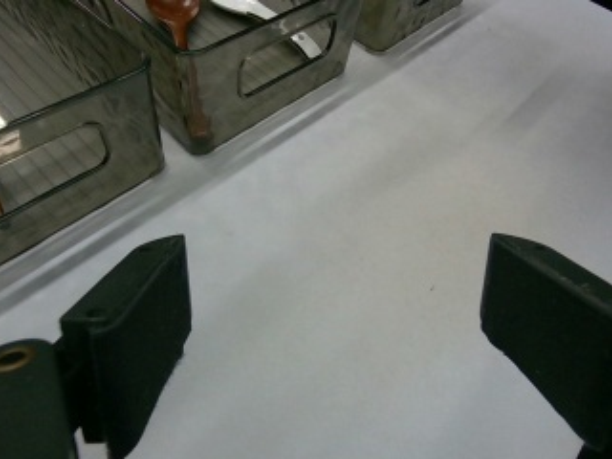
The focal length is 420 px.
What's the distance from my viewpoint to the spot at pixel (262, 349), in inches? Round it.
8 inches

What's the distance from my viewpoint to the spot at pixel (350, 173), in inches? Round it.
11 inches

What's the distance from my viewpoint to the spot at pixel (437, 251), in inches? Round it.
10 inches

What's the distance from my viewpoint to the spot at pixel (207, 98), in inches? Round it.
9 inches

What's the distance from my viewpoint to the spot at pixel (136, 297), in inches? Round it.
3 inches

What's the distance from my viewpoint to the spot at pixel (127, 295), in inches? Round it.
3 inches

